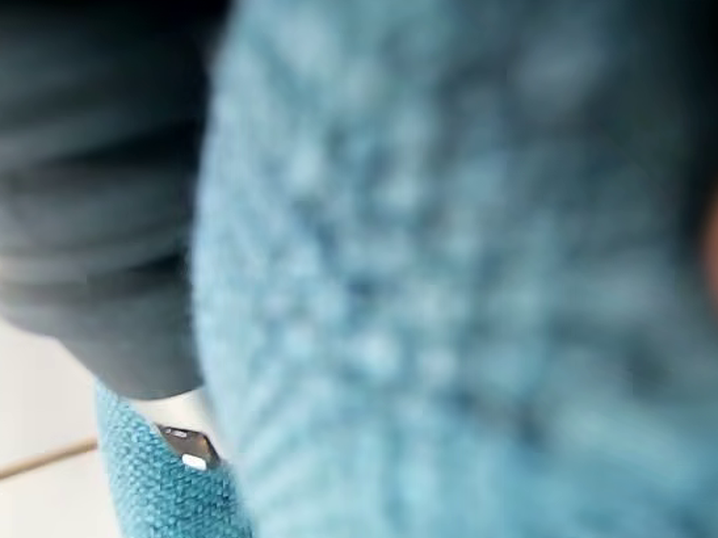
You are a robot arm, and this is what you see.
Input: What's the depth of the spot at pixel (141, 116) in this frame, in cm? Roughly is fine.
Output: 6 centimetres
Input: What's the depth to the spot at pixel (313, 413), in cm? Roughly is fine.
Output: 6 centimetres
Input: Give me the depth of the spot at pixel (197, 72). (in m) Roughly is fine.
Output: 0.06 metres
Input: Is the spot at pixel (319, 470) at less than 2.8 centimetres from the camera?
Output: nope
